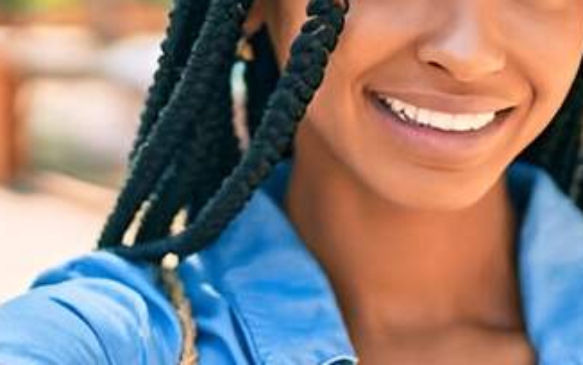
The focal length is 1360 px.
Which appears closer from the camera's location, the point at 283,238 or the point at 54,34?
the point at 283,238

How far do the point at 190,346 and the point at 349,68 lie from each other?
0.31 meters

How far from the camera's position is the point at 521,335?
1483mm

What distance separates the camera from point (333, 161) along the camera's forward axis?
1505 millimetres

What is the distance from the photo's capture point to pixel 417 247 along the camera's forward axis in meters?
1.49

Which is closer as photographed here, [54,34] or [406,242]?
[406,242]

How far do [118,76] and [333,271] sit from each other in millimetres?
8278

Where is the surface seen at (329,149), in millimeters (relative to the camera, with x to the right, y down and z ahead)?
(42, -37, 1496)

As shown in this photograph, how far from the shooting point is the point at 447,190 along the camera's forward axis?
4.51 feet

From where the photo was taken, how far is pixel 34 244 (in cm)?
714

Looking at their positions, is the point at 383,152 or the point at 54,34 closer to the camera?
the point at 383,152

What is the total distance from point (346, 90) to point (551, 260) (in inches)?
13.1

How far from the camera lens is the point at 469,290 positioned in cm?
153

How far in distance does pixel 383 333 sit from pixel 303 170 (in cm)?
22

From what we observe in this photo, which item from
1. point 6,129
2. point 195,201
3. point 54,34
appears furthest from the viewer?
point 54,34

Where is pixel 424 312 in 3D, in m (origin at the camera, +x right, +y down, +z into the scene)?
(0.15, 0.14, 1.49)

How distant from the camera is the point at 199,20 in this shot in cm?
148

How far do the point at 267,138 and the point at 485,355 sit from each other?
1.10 feet

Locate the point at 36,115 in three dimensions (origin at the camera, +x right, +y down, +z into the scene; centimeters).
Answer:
(-185, -49, 998)

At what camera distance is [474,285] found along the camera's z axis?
1533mm

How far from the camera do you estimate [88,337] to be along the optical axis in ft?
3.73

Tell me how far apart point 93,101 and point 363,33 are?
8933mm

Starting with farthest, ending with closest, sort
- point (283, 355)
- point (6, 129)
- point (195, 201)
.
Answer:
point (6, 129), point (195, 201), point (283, 355)
